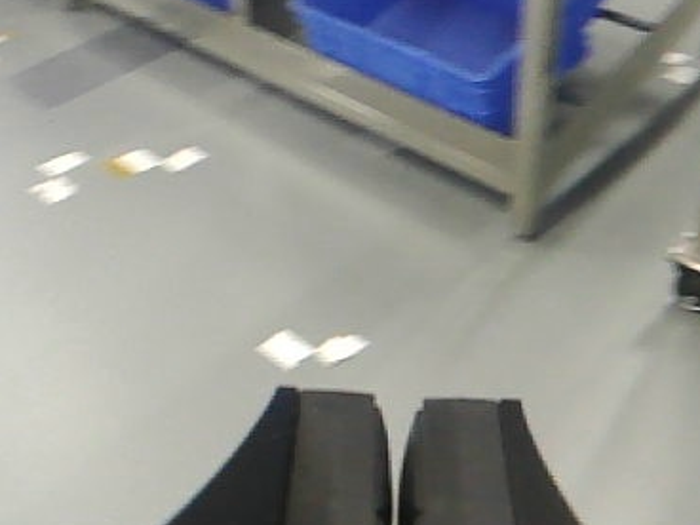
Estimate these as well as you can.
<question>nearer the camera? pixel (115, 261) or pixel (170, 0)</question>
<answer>Pixel (115, 261).</answer>
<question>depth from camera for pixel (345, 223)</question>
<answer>5.3 feet.</answer>
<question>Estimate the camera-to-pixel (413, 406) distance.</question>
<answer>4.2 feet.</answer>
